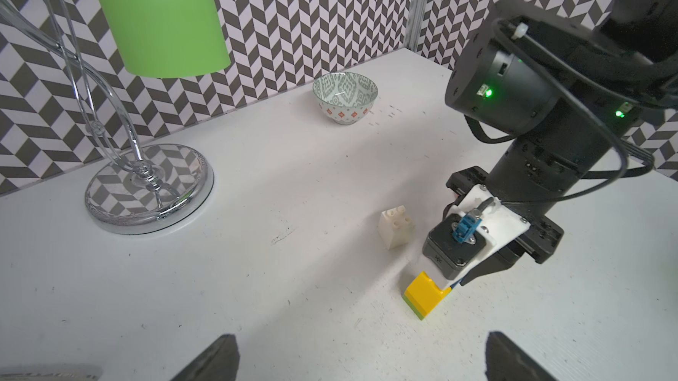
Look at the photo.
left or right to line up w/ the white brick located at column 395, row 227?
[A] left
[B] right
B
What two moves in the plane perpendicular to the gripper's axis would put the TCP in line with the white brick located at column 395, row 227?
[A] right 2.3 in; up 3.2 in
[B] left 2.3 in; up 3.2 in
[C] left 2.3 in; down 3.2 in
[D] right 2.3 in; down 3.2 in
D
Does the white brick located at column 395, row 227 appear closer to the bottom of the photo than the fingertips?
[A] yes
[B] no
B
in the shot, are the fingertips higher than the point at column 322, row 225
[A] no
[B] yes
A
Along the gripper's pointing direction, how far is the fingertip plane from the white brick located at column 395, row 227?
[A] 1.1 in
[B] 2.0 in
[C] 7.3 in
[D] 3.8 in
C
